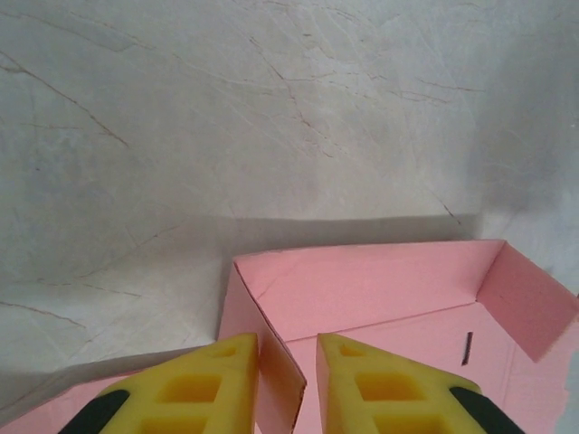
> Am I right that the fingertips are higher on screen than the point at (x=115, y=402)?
yes
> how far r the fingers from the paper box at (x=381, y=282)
7.5 centimetres
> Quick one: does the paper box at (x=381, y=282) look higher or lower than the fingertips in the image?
higher
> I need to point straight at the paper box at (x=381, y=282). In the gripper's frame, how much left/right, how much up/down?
4.2 centimetres to the right / 2.1 centimetres down
